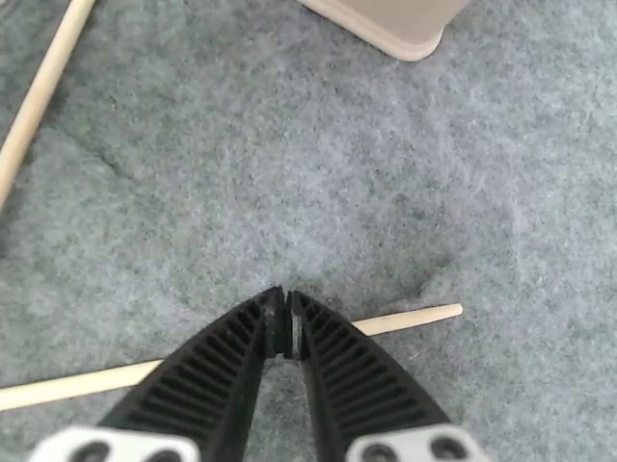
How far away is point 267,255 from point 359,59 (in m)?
0.09

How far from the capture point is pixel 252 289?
0.15 m

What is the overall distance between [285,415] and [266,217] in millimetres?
66

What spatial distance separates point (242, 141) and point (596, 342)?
0.17 m

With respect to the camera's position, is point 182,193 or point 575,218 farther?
point 575,218

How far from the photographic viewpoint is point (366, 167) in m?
0.17

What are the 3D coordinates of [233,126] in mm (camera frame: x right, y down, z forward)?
(-25, -36, 156)

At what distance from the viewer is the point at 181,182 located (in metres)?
0.15

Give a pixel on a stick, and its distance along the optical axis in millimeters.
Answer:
(410, 320), 160 millimeters

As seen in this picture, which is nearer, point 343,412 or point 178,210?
point 343,412

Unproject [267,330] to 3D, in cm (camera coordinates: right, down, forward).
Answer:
(-1.0, 2.8, 11.8)

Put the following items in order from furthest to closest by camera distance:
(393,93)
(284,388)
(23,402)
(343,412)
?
1. (393,93)
2. (284,388)
3. (23,402)
4. (343,412)

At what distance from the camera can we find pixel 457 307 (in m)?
0.17

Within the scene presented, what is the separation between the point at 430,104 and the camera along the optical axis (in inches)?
7.14

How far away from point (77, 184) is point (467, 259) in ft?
0.47

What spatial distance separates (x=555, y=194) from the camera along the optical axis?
0.632 ft

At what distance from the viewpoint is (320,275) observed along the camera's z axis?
15.6cm

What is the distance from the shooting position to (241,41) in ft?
0.53
